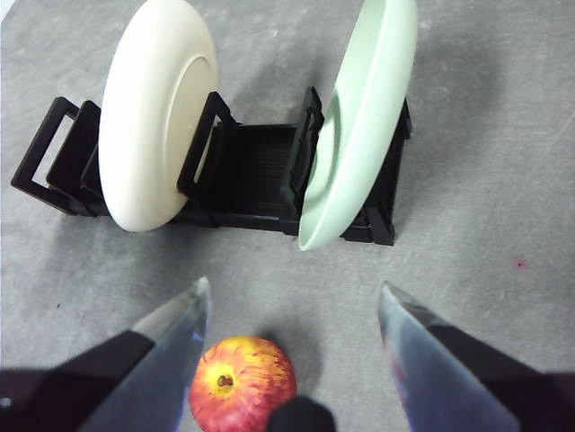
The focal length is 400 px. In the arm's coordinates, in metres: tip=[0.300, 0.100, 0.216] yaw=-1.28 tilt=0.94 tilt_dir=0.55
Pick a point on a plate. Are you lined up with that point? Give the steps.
Plate: pixel (163, 76)
Spot straight below the gripper: (382, 383)
Error right in the picture ≈ -0.108 m
Error up in the picture ≈ 0.177 m
Picture right, in the arm's axes = (cos(yaw), sin(yaw)) = (cos(-1.28), sin(-1.28)) = (0.287, -0.958)
Picture up, in the arm's axes = (-sin(yaw), cos(yaw)) = (0.958, 0.287)
Move = error right * picture right + error up * picture up = -0.108 * (0.287, -0.958) + 0.177 * (0.958, 0.287) = (0.139, 0.154) m
Target = tip + move = (0.300, 0.100) + (0.139, 0.154) = (0.439, 0.254) m
Length of the move = sqrt(0.139^2 + 0.154^2) = 0.207 m
Lined up (within 0.02 m)? 0.207 >= 0.02, so no
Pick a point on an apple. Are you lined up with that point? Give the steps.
Apple: pixel (244, 378)
Spot straight below the gripper: (382, 383)
Error right in the picture ≈ -0.082 m
Error up in the picture ≈ -0.004 m
Picture right, in the arm's axes = (cos(yaw), sin(yaw)) = (cos(-1.28), sin(-1.28)) = (0.287, -0.958)
Picture up, in the arm's axes = (-sin(yaw), cos(yaw)) = (0.958, 0.287)
Move = error right * picture right + error up * picture up = -0.082 * (0.287, -0.958) + (-0.004) * (0.958, 0.287) = (-0.027, 0.077) m
Target = tip + move = (0.300, 0.100) + (-0.027, 0.077) = (0.273, 0.177) m
Length of the move = sqrt((-0.027)^2 + 0.077^2) = 0.082 m
Lined up (within 0.02 m)? 0.082 >= 0.02, so no
